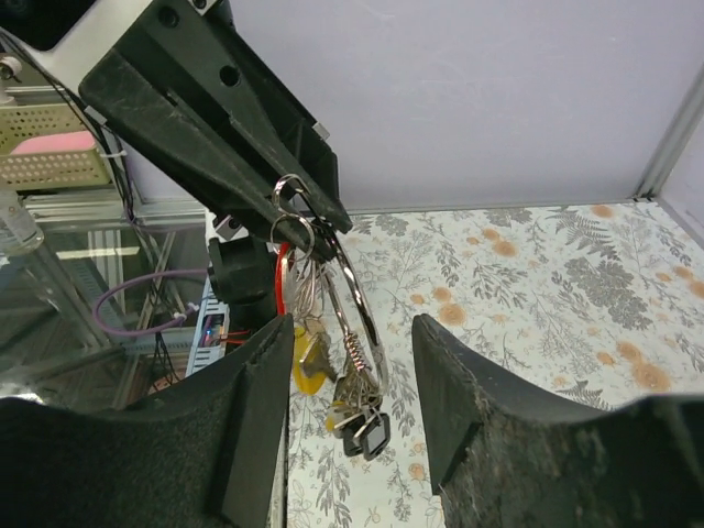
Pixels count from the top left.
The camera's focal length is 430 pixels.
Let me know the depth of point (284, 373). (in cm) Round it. 13 cm or so.
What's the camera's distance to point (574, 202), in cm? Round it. Somewhere near 83 cm.
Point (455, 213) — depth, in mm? Looks like 797 mm.
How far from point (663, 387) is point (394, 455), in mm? That's roughly 361 mm.
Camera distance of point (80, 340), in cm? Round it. Depth: 59 cm.
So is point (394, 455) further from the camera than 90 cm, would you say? No
